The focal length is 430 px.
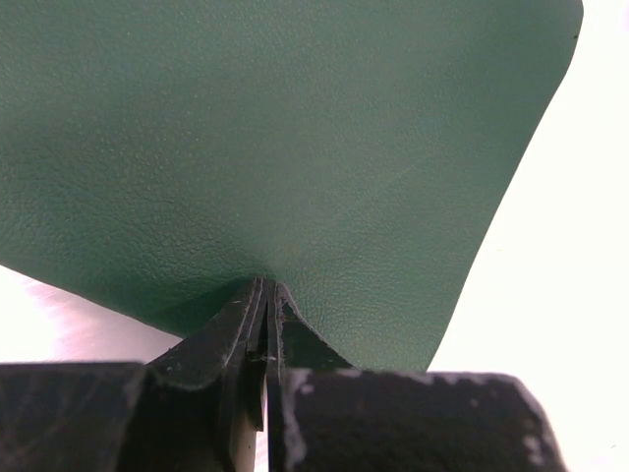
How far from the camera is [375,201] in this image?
0.170 meters

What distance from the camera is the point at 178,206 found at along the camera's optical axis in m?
0.136

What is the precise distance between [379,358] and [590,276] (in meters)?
0.138

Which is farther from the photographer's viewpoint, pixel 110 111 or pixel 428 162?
pixel 428 162

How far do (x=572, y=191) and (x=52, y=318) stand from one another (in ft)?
0.784

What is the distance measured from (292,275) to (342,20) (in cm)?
9.4

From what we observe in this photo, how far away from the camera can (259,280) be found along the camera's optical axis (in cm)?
14.4

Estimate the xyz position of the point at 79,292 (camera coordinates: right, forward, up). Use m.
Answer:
(-0.073, 0.126, -0.018)

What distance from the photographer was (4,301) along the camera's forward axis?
4.75 inches

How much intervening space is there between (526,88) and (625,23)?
3.00 inches

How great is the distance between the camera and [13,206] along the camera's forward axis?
0.115 metres

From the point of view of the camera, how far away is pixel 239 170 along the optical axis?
0.144m

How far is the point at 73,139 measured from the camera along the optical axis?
120mm

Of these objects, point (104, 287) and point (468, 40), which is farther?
point (468, 40)

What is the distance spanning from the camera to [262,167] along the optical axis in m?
0.148

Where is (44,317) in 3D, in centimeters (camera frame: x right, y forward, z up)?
(-8.4, 12.6, -2.5)

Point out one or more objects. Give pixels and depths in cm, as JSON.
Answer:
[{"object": "green sheet", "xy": [233, 147], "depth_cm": 14.2}]

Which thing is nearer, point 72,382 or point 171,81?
point 72,382
